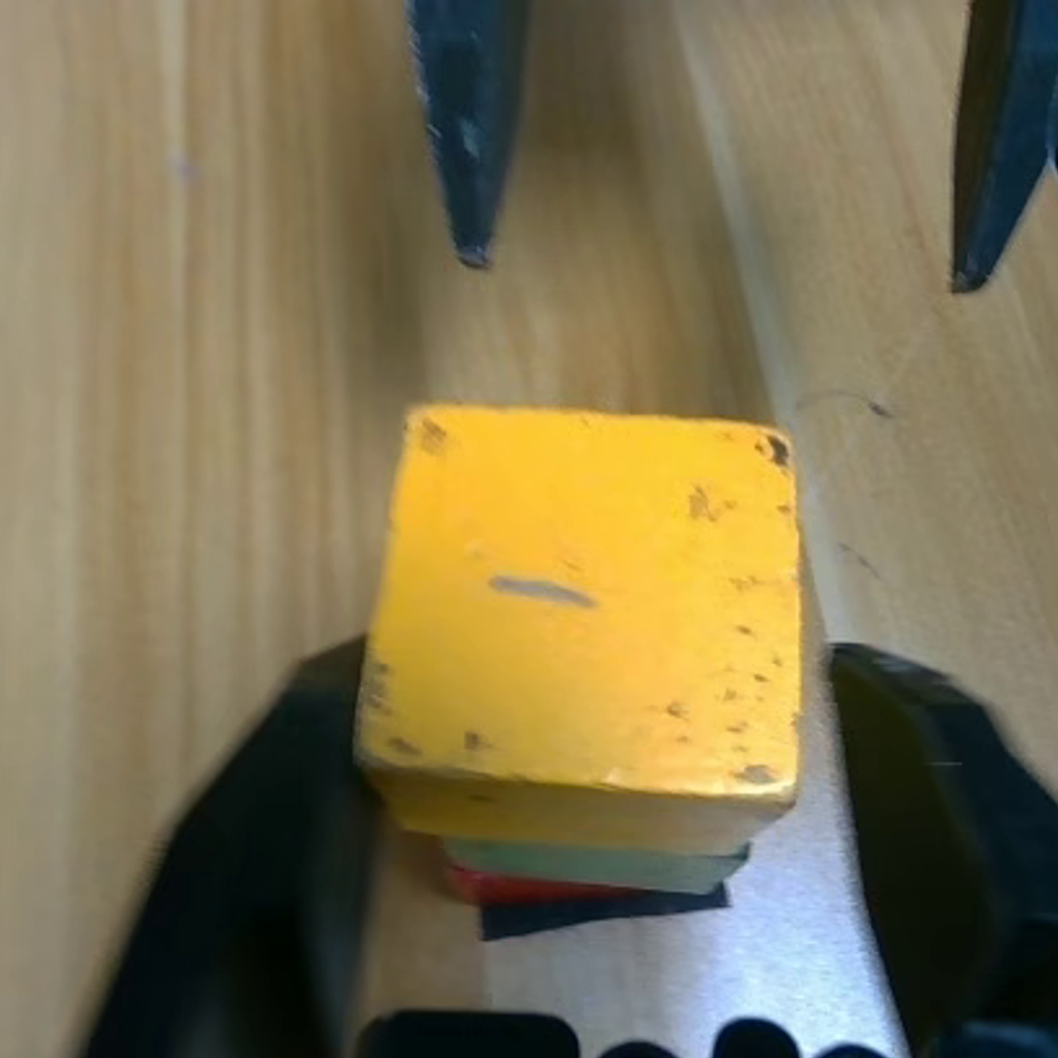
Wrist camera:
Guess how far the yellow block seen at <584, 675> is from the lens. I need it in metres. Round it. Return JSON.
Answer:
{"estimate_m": 0.09}
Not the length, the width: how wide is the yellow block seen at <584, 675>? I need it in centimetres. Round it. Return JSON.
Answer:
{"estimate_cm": 4}
